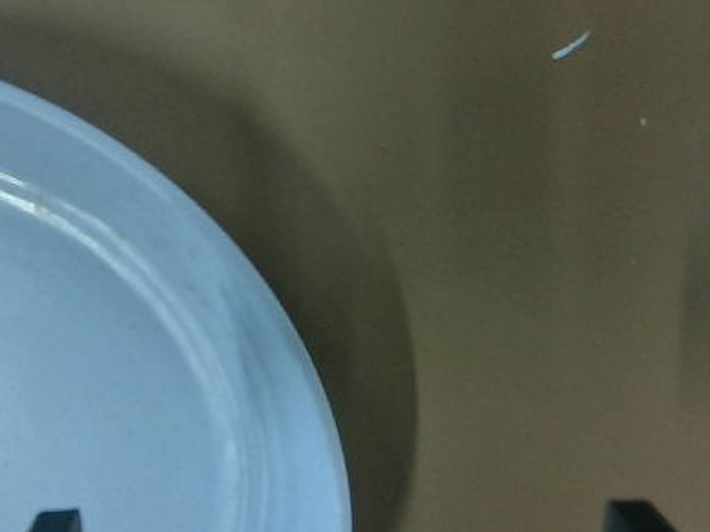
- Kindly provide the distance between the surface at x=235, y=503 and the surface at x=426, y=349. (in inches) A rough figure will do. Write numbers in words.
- two inches
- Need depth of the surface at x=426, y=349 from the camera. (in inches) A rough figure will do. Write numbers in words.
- seven inches
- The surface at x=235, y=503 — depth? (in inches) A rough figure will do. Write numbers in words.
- eight inches
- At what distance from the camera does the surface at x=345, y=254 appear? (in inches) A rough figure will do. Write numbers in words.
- seven inches
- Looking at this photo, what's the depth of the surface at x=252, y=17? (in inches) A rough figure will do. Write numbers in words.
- six inches
